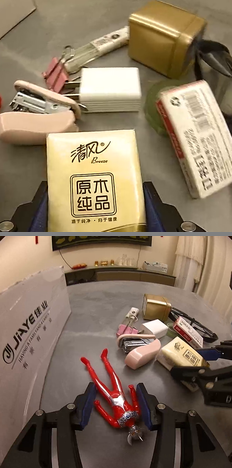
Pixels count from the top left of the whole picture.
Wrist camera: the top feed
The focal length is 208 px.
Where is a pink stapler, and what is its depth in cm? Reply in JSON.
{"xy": [37, 118], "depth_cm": 12.5}
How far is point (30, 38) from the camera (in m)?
0.204
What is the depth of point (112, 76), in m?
0.134
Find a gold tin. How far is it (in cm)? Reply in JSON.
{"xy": [165, 34], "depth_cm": 11.9}
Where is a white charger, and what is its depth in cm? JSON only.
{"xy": [111, 90], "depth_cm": 12.9}
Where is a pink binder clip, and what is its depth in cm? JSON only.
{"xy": [57, 75], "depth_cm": 15.3}
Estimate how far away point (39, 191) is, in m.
0.105
